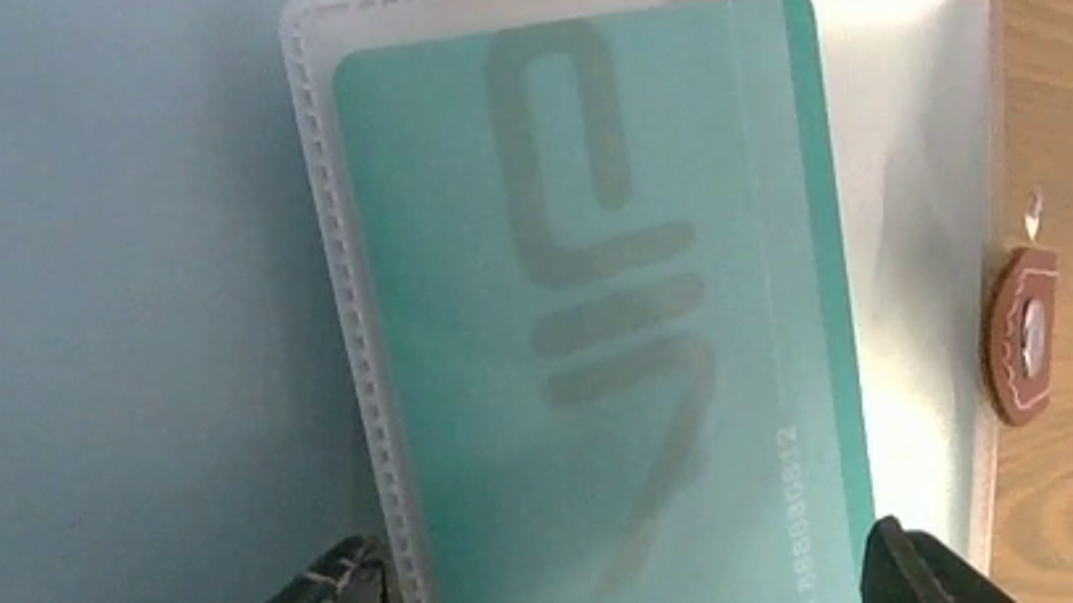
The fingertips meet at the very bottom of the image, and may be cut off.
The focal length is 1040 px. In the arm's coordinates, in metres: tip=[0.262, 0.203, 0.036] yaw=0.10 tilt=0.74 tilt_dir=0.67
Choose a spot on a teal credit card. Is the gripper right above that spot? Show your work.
Teal credit card: pixel (597, 198)
Going straight down, the gripper lands at: (579, 565)
Offset right in the image ≈ 0.002 m
Offset up in the image ≈ 0.036 m
Image right, in the arm's axes = (cos(yaw), sin(yaw)) = (cos(0.10), sin(0.10)) = (0.995, 0.100)
Image up, in the arm's axes = (-sin(yaw), cos(yaw)) = (-0.100, 0.995)
Move = offset right * image right + offset up * image up = 0.002 * (0.995, 0.100) + 0.036 * (-0.100, 0.995) = (-0.002, 0.036) m
New position = tip + move = (0.262, 0.203) + (-0.002, 0.036) = (0.260, 0.239) m
Distance to move = sqrt((-0.002)^2 + 0.036^2) = 0.036 m
Lined up (within 0.02 m)? 0.036 >= 0.02, so no
